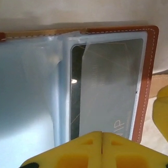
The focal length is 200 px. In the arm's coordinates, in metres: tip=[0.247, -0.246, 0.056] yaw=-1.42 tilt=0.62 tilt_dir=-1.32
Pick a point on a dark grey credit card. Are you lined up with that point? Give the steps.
Dark grey credit card: at (106, 82)
Going straight down, the gripper lands at: (71, 110)
Gap right in the picture ≈ 0.026 m
Gap up in the picture ≈ 0.011 m
Picture right, in the arm's axes = (cos(yaw), sin(yaw)) = (cos(-1.42), sin(-1.42)) = (0.150, -0.989)
Picture up, in the arm's axes = (-sin(yaw), cos(yaw)) = (0.989, 0.150)
Move = gap right × picture right + gap up × picture up = 0.026 × (0.150, -0.989) + 0.011 × (0.989, 0.150) = (0.015, -0.024) m
Goal = tip + move = (0.247, -0.246) + (0.015, -0.024) = (0.262, -0.270) m
Length of the move = √(0.015² + (-0.024)²) = 0.028 m
Lined up (within 0.02 m)? 0.028 ≥ 0.02, so no
